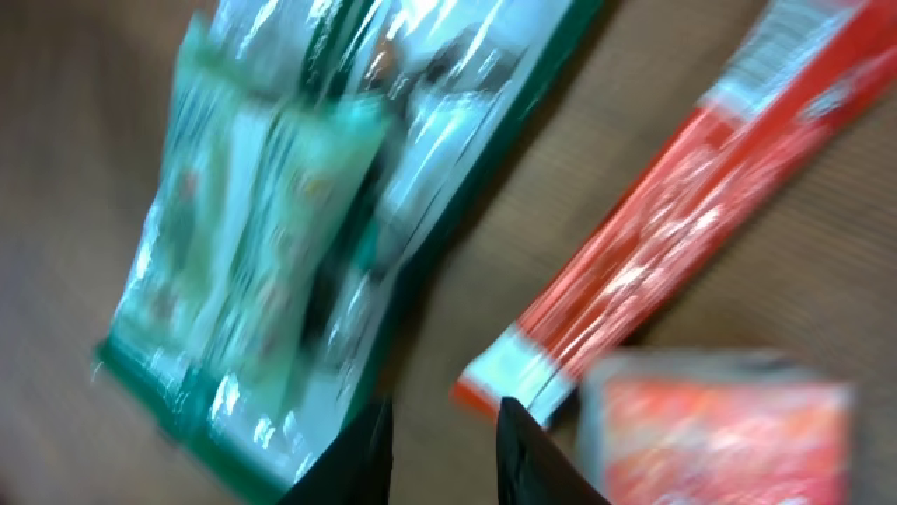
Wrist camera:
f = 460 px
### Quick one: lateral offset from the jaws to the packet @ [715, 427]? I need it in centimeters. No need to be exact.
right: 6

### How far off is the packet @ [715, 427] from whoever took this picture? I need it in centimeters. No need to be exact.
10

